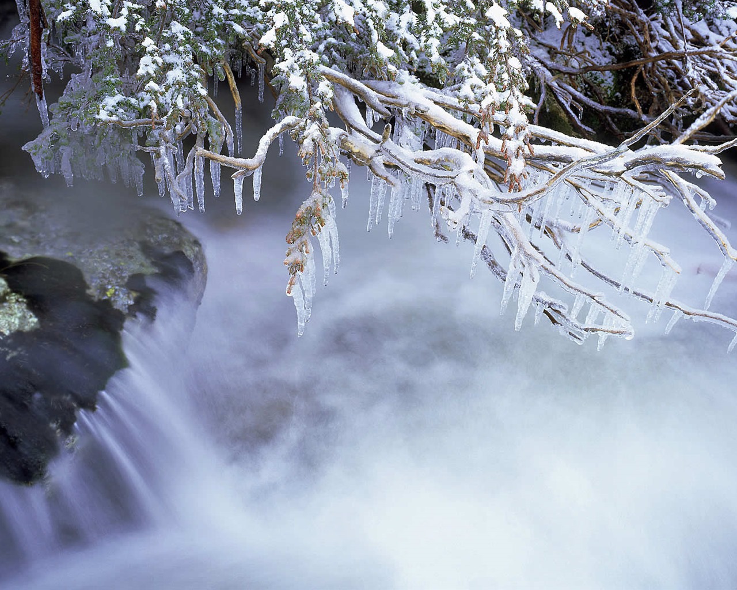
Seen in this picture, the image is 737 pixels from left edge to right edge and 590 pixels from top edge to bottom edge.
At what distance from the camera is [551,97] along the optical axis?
17.7 ft

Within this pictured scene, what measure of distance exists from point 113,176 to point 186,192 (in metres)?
0.79

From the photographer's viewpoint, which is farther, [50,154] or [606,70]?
[606,70]

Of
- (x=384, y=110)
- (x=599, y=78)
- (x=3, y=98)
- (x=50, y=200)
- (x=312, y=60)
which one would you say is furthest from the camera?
(x=599, y=78)

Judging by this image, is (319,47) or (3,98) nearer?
(319,47)

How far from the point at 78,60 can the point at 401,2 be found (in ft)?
6.60

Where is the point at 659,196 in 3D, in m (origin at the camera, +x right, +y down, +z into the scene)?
(1.38, -0.47, 2.88)

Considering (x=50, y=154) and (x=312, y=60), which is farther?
(x=50, y=154)

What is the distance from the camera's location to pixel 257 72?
5.52m

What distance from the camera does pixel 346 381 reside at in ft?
12.5

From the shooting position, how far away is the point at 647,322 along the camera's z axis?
442cm

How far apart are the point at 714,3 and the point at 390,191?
345cm

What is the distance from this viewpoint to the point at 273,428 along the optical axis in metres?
3.49

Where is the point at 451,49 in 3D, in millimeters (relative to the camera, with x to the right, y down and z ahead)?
(658, -1937, 4777)

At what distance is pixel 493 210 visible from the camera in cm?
253

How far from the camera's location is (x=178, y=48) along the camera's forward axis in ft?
9.78

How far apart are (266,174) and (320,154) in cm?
233

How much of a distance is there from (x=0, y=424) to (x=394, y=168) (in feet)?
8.37

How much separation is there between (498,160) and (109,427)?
378 centimetres

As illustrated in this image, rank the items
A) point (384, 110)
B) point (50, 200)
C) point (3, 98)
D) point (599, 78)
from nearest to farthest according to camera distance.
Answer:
point (384, 110) < point (50, 200) < point (3, 98) < point (599, 78)

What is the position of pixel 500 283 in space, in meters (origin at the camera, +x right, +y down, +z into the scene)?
(1.04, -0.09, 4.73)

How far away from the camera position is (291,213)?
4789 millimetres

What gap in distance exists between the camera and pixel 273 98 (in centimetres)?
576
